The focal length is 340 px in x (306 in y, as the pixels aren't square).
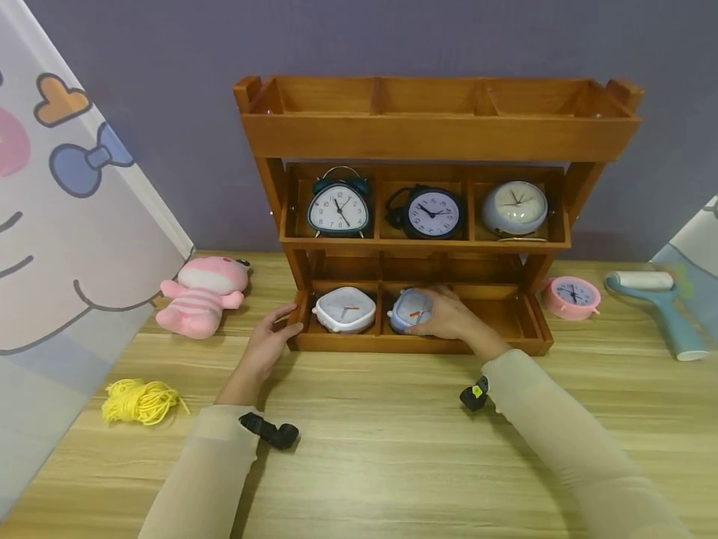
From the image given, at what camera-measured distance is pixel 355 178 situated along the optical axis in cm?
47.5

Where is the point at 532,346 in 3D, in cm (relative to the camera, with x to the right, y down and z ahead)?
(27.6, 13.7, 51.7)

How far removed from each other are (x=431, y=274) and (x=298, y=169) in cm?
35.3

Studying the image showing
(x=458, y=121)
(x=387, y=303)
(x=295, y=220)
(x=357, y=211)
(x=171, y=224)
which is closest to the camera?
(x=458, y=121)

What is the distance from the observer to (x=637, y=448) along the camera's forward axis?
1.375 ft

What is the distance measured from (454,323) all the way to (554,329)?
0.792ft

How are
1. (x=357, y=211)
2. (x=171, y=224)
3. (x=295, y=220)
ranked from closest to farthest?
(x=357, y=211), (x=295, y=220), (x=171, y=224)

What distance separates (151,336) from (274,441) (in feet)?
1.076

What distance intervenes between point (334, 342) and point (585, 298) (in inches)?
18.00

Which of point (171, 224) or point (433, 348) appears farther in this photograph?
point (171, 224)

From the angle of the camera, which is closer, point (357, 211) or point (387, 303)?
point (357, 211)

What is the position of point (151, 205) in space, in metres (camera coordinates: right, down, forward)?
(-0.389, -0.134, 0.668)

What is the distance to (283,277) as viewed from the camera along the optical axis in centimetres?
69.7

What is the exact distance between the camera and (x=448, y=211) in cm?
47.5

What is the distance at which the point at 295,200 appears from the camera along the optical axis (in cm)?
51.9

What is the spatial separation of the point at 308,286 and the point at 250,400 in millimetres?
228

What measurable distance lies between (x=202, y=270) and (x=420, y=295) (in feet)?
1.287

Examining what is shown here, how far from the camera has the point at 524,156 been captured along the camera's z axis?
0.343 metres

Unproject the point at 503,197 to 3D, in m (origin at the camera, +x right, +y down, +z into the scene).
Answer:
(0.202, -0.112, 0.456)

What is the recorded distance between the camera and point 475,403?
0.452 meters

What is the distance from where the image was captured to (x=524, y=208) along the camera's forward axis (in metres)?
0.449

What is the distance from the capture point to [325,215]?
18.68 inches

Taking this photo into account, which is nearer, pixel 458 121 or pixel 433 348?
pixel 458 121
